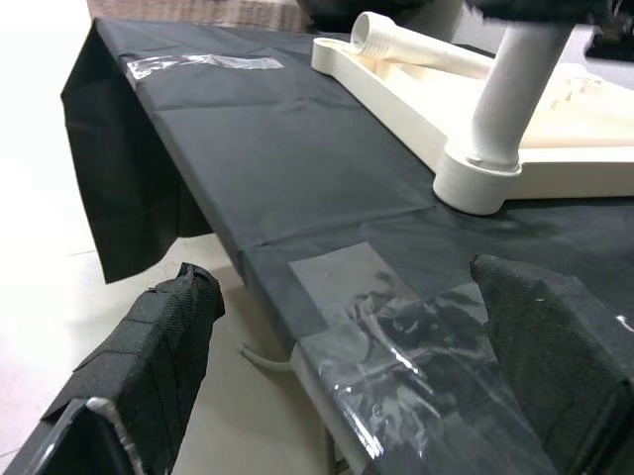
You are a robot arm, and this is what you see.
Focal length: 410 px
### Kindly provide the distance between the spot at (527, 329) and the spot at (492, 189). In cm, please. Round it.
21 centimeters

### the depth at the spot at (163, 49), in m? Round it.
Close to 0.46 meters.

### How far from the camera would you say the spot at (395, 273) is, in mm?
About 216 millimeters.

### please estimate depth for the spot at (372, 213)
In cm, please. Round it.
I'd say 26 centimeters.

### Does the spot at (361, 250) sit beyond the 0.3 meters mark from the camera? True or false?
False.

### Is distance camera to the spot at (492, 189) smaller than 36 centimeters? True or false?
True.

